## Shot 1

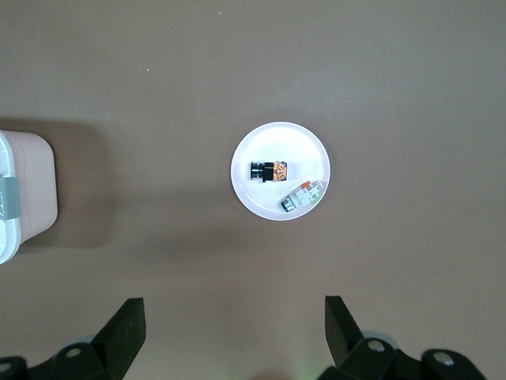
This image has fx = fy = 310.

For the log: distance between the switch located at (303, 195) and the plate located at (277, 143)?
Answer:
11.1 centimetres
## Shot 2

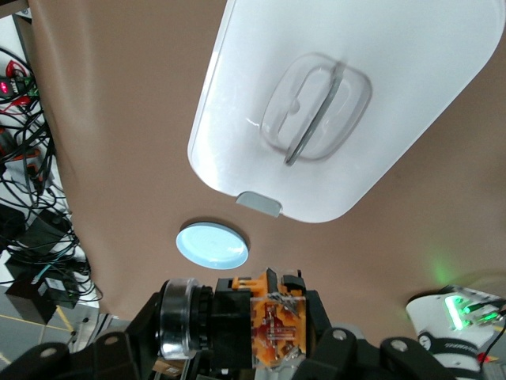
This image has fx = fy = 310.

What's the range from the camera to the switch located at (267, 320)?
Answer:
13.3 centimetres
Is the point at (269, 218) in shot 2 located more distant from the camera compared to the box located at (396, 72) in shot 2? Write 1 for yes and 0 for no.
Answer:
1
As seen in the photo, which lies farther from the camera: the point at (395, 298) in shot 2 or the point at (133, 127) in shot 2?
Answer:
the point at (395, 298) in shot 2
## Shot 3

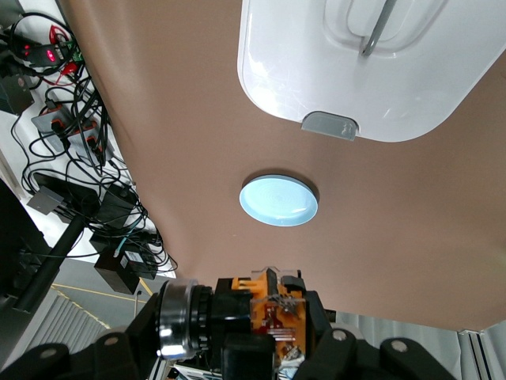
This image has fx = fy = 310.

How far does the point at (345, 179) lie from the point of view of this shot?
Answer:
63.8 centimetres
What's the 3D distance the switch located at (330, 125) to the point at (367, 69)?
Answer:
7.3 centimetres
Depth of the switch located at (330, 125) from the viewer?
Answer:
35.3 centimetres
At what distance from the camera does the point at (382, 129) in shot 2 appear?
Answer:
32.9 centimetres
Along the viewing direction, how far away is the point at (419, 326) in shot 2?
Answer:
80.3 centimetres
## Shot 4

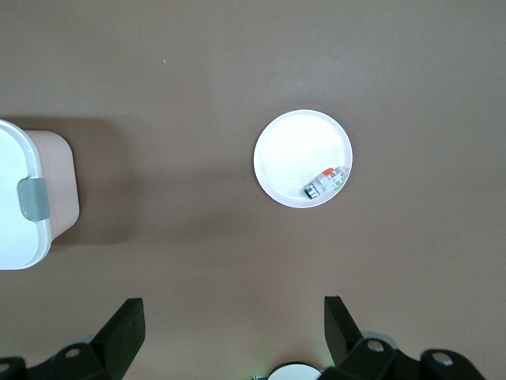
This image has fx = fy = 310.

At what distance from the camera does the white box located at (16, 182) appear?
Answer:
44.8 centimetres
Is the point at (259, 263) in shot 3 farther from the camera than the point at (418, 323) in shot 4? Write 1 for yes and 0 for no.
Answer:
1
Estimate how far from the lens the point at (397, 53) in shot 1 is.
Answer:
54.4 centimetres
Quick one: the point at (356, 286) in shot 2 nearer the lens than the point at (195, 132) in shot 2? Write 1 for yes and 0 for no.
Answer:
0
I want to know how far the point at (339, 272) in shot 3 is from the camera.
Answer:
96.0 centimetres
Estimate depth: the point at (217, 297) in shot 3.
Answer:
13.6 centimetres
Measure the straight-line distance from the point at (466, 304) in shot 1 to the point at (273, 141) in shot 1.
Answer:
51.5 centimetres
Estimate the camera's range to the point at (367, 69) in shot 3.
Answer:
29.8 centimetres
